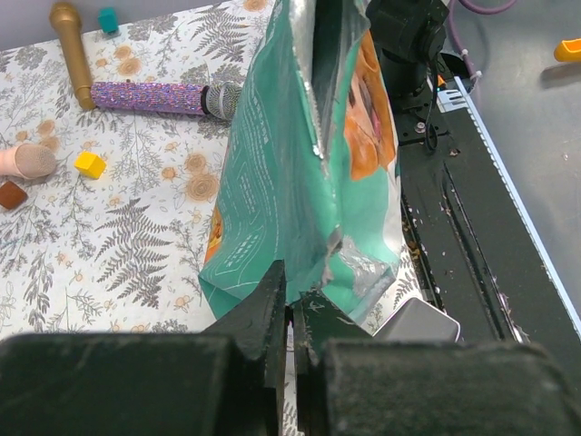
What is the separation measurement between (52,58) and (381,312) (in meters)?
0.685

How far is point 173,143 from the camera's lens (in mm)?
559

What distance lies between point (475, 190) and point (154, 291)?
1.317ft

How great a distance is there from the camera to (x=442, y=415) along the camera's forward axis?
2.9 cm

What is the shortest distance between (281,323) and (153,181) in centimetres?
48.2

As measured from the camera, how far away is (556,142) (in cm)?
48.1

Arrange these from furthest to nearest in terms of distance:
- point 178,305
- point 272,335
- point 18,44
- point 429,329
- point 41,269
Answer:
point 18,44
point 41,269
point 178,305
point 429,329
point 272,335

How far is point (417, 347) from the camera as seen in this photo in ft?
0.108

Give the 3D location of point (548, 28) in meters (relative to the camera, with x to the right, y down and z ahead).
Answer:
(0.380, -0.278, 0.565)

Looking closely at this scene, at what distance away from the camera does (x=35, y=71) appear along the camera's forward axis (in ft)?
2.190

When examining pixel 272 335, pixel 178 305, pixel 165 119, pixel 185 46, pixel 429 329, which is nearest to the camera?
pixel 272 335

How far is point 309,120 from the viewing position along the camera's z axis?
0.094m

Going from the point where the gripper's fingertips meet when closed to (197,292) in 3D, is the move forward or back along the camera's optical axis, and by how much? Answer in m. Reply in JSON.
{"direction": "forward", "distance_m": 0.307}

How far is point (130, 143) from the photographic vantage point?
0.569 m

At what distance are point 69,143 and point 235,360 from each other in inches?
25.44

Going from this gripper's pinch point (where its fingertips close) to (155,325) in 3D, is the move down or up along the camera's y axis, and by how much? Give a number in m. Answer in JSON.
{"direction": "down", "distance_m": 0.103}

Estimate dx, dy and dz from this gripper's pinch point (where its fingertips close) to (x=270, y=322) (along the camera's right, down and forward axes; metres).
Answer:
(-0.004, 0.003, -0.061)

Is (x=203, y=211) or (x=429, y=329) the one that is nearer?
(x=429, y=329)

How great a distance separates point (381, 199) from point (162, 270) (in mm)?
322

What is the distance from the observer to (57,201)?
541 mm

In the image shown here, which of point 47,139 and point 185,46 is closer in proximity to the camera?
point 47,139

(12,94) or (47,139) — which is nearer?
(47,139)

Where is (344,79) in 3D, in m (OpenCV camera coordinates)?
(0.015, -0.039, 0.111)

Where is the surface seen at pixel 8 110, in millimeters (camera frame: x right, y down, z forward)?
(-457, -174, 634)

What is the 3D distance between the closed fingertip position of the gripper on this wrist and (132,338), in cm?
11.7

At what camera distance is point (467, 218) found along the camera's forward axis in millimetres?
451

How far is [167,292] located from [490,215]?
1.275 ft
